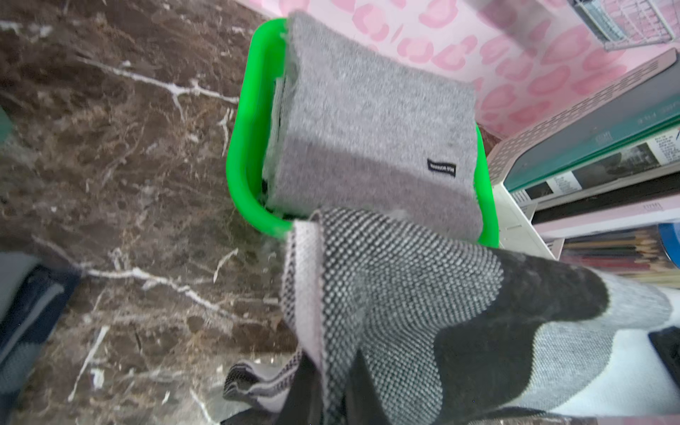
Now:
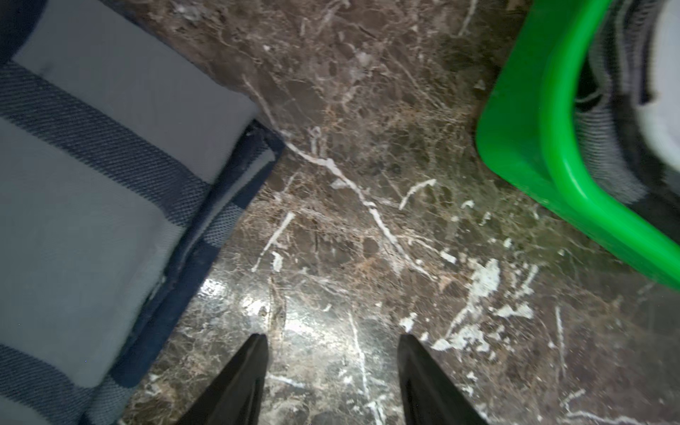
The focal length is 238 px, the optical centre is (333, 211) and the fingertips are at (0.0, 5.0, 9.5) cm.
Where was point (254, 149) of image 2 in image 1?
[38, 289]
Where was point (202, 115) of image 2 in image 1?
out of view
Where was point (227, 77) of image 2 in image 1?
[15, 241]
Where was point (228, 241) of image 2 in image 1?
[34, 382]
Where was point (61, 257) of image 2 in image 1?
out of view
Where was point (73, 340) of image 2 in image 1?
out of view
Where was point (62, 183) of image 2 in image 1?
out of view
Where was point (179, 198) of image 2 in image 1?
out of view
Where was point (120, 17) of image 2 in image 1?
out of view
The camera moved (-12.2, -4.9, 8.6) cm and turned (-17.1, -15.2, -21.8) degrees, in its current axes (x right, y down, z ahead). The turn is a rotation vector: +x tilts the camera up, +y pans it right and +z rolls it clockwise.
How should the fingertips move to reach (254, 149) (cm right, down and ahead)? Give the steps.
Same point in image 1: (38, 289)
Lens distortion: small
Corrected for the turn = (38, 289) rotated by (17.1, 15.2, 21.8) degrees = (164, 129)
Parallax in x = 164 − 254 = -90 px
Pixels from centre = 164 − 333 = -169 px
Depth = (focal length × move right − pixels from centre × move ahead) ÷ parallax = (238 × (-12.2) − (-169) × 8.6) ÷ (-90) = (-2903.6 − (-1453.4)) ÷ (-90) = -1450.2 ÷ (-90) = 16.1 cm
Right of the camera ≈ -5.3 cm
Down from the camera ≈ -3.9 cm
From the fingertips = (right, down, depth) − fingertips = (-5.3, -3.9, 16.1) − (0.0, 5.0, 9.5) = (-5.3, -8.9, 6.6) cm
If I closed now, would that point be between the fingertips? no
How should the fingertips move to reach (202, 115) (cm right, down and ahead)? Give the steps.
Same point in image 1: out of view, so can't triangulate
Estimated depth ≈ 15.1 cm
Right of the camera ≈ -8.2 cm
Down from the camera ≈ -5.7 cm
From the fingertips = (right, down, depth) − fingertips = (-8.2, -5.7, 15.1) − (0.0, 5.0, 9.5) = (-8.2, -10.7, 5.6) cm
If I closed now, would that point be between the fingertips? no
